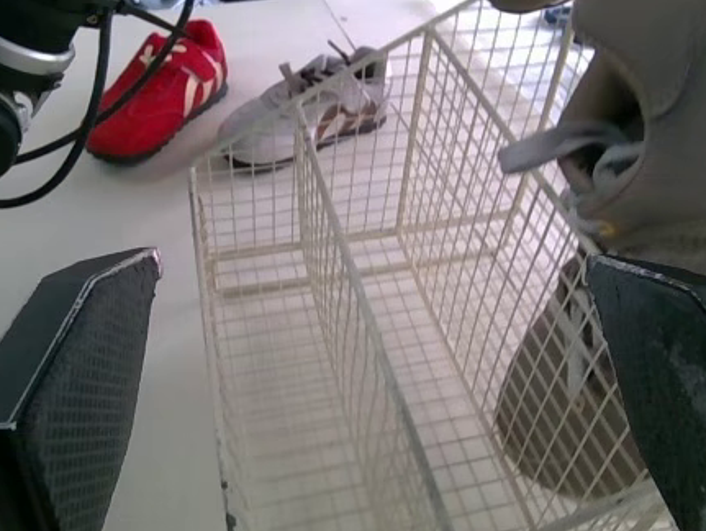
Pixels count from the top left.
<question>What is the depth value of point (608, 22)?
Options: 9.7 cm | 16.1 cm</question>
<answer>16.1 cm</answer>
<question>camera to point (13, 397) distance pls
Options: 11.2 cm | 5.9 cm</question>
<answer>5.9 cm</answer>
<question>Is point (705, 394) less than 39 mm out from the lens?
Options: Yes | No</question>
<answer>No</answer>
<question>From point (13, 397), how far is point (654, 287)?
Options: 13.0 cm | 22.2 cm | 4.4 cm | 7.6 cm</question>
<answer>7.6 cm</answer>
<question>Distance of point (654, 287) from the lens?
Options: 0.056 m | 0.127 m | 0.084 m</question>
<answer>0.084 m</answer>
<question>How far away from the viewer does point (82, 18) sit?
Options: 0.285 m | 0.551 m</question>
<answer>0.285 m</answer>
